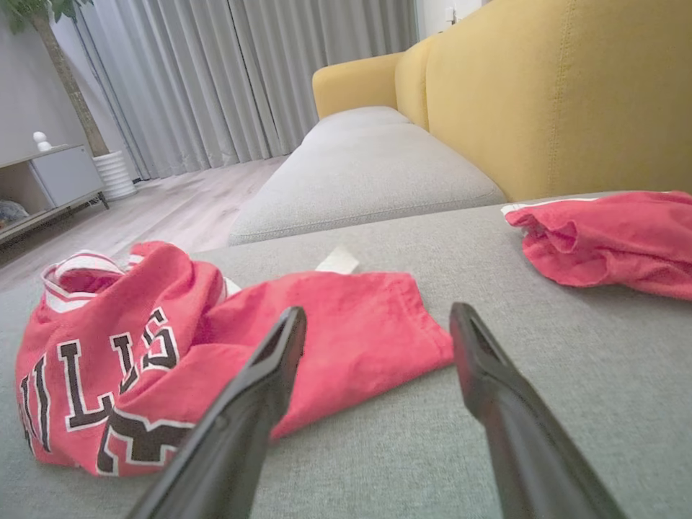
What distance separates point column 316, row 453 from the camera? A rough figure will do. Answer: roughly 19 cm
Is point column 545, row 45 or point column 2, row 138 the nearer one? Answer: point column 545, row 45
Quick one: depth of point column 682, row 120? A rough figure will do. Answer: roughly 51 cm
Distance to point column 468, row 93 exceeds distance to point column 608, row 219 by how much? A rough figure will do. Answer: roughly 66 cm
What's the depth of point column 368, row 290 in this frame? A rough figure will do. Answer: roughly 27 cm
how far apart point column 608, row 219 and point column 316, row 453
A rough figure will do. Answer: roughly 25 cm
